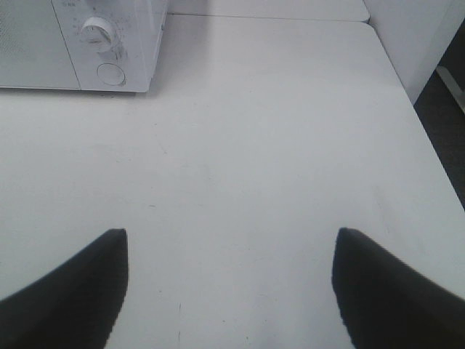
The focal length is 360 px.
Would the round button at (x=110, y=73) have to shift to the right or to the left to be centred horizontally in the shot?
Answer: right
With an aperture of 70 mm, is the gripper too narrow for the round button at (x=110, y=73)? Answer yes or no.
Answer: no
